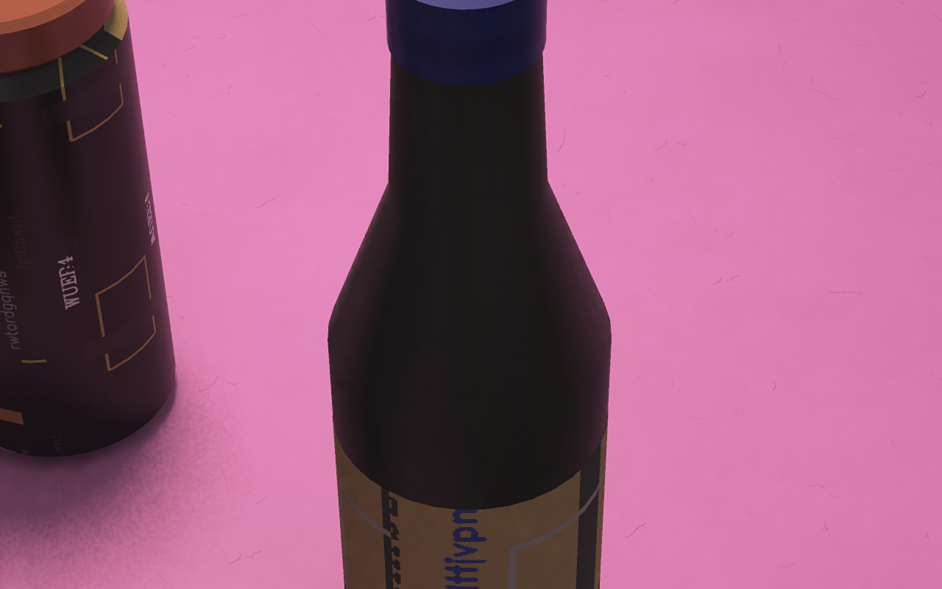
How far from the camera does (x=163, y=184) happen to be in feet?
2.37

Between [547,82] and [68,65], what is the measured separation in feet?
0.81

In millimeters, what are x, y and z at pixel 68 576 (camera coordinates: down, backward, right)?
(76, -600, -109)

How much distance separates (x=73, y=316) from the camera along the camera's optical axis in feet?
1.94

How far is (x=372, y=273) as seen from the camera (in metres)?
0.45

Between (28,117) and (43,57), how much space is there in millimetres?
16

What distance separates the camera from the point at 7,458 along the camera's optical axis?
63.2 centimetres

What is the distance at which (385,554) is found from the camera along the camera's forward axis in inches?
18.99

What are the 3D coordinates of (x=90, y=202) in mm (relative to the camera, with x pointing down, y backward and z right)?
(-24, -571, -98)

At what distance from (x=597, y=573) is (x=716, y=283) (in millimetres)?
193

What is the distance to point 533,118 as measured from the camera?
42.1cm

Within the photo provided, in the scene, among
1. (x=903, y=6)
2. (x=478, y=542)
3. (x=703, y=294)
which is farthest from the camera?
(x=903, y=6)

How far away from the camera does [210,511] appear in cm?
61.7

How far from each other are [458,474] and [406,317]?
0.04 m

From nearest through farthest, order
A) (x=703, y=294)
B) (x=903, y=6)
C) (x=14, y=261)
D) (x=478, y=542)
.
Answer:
(x=478, y=542) < (x=14, y=261) < (x=703, y=294) < (x=903, y=6)

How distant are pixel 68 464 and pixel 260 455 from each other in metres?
0.05

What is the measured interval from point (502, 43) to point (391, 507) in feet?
0.38

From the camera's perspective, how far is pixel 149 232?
1.977 ft

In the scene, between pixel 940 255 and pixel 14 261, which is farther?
pixel 940 255

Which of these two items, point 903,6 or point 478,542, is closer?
point 478,542

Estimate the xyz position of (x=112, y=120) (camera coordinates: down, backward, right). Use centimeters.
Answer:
(-4.4, -56.4, -9.1)

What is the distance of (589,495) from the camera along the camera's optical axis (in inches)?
18.98
